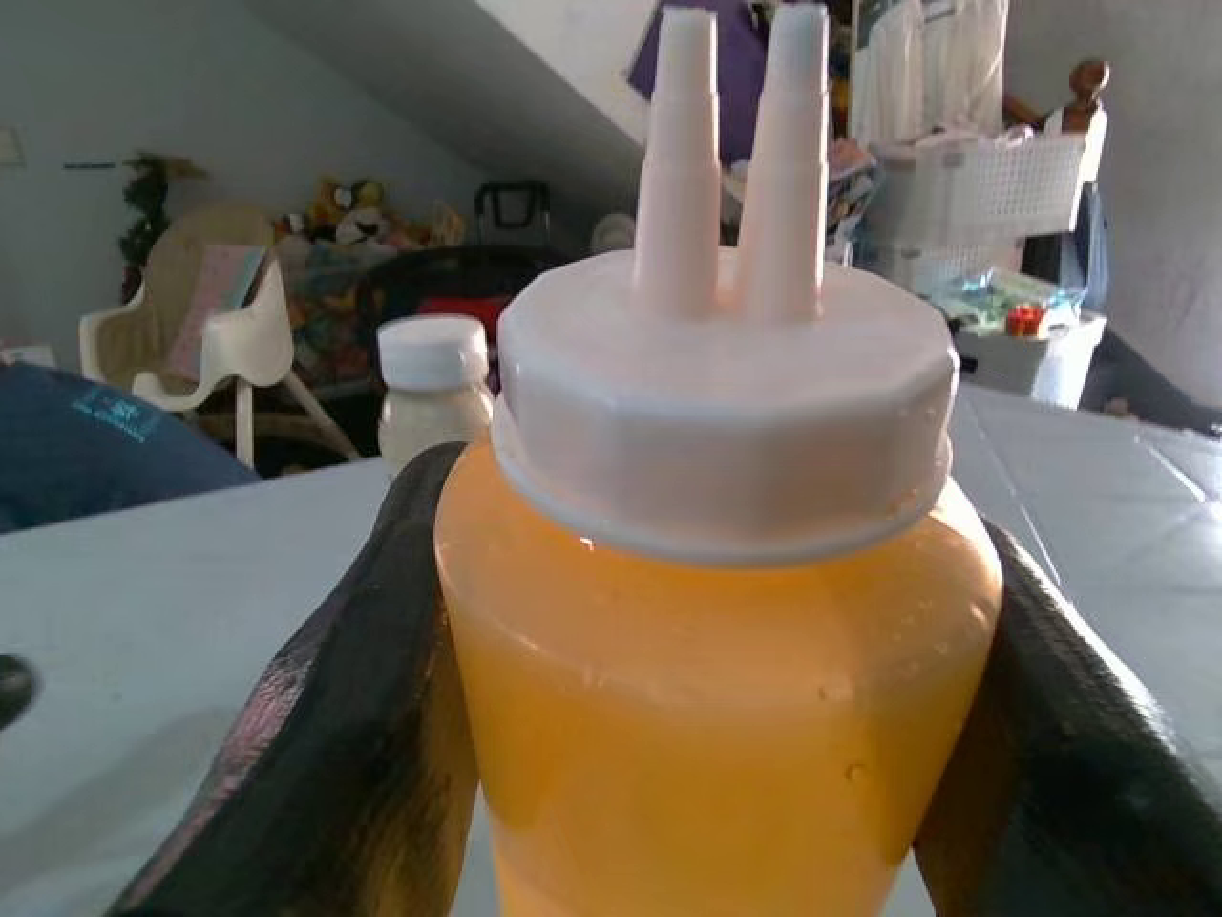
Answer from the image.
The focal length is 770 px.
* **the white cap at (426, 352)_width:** 4.0 cm
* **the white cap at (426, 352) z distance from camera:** 27.6 cm
